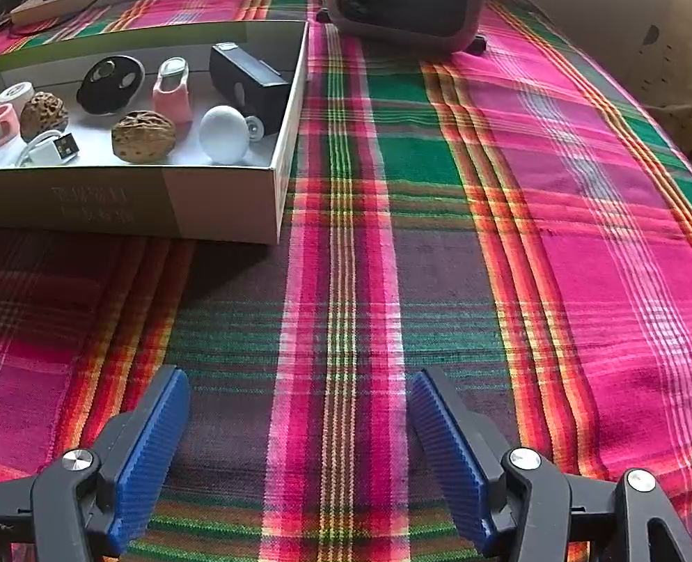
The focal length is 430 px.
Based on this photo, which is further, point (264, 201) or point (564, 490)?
point (264, 201)

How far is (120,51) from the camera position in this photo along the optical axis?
0.221 metres

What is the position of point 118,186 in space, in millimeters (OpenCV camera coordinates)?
(-78, -33, 132)

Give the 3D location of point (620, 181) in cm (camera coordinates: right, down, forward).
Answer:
(16.4, -5.6, 21.1)

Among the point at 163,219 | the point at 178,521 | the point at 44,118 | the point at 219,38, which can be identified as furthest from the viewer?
the point at 219,38

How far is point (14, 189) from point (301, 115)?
0.147 metres

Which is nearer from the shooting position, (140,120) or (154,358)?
(154,358)

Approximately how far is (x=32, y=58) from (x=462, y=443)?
0.335m

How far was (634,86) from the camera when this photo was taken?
0.562 metres

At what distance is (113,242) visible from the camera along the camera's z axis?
0.502 ft

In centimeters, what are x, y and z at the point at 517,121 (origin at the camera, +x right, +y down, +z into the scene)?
(10.7, -9.5, 23.5)

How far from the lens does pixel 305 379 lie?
12.8 cm

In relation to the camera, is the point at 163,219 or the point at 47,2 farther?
the point at 47,2

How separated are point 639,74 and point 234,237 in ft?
2.486

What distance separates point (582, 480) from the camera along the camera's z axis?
7.4 cm

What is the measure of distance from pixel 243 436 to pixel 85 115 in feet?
0.695

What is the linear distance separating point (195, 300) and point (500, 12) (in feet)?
1.601

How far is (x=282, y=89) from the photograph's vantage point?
182mm

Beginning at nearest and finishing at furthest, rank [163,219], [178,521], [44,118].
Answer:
[178,521] < [163,219] < [44,118]

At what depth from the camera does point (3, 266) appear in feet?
0.459

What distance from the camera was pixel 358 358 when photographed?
0.134m

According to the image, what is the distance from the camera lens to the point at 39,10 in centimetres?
35.2

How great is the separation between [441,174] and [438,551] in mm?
156
